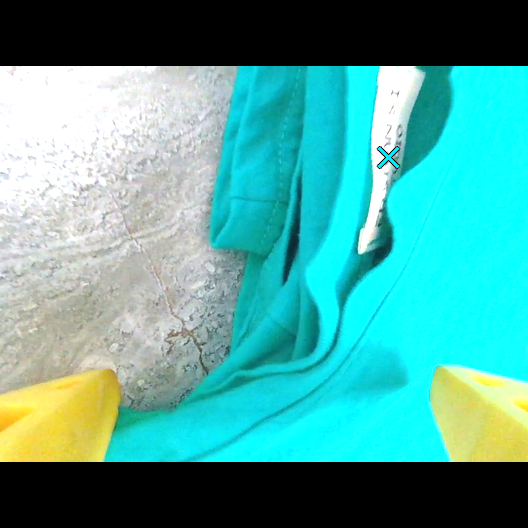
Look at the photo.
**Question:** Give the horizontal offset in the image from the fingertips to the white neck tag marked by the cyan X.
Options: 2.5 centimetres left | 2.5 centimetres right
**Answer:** 2.5 centimetres right

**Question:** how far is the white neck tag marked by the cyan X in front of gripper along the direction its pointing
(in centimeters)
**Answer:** 0.5 centimetres.

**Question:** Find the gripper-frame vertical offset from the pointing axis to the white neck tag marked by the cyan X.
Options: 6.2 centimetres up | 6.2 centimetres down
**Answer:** 6.2 centimetres up

